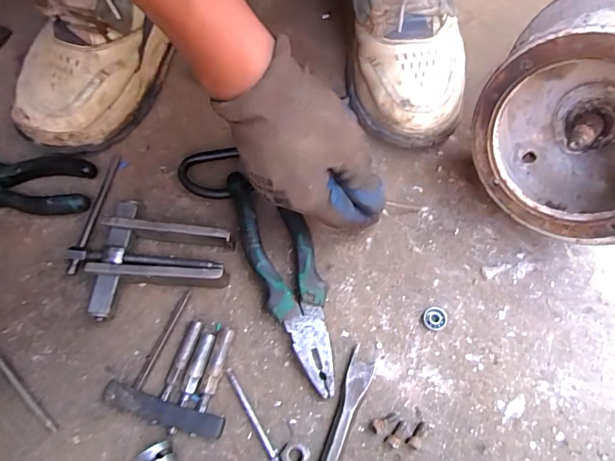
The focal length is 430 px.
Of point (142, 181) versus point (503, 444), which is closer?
point (503, 444)

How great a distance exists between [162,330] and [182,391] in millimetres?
53

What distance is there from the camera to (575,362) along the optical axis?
0.317 m

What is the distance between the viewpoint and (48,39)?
1.339 feet

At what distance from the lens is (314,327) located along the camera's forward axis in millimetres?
330

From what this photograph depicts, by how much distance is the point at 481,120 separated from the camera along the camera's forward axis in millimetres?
313

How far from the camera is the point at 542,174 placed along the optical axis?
0.347 m

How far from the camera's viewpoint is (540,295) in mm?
342

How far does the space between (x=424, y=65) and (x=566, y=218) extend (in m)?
0.179

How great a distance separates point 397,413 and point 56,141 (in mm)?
360

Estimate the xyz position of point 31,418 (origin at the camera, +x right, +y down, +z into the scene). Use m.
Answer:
(-0.203, 0.141, 0.330)

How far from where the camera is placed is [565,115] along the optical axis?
0.309 meters

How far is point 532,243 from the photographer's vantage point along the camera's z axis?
36.2cm

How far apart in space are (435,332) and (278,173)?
17.7 centimetres

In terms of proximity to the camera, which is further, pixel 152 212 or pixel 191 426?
pixel 152 212

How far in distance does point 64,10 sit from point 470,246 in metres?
0.381

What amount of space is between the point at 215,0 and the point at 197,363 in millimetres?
241

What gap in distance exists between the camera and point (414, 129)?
37.8cm

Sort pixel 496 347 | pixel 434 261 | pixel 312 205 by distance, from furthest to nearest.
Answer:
1. pixel 434 261
2. pixel 496 347
3. pixel 312 205

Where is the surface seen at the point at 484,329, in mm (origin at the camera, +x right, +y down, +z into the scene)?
(145, 81, 333)

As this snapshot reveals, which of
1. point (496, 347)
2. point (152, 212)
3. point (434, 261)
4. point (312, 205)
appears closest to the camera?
point (312, 205)

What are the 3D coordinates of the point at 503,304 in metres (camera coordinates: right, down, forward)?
(0.163, 0.062, 0.340)

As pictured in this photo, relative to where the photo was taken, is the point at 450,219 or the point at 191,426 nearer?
the point at 191,426
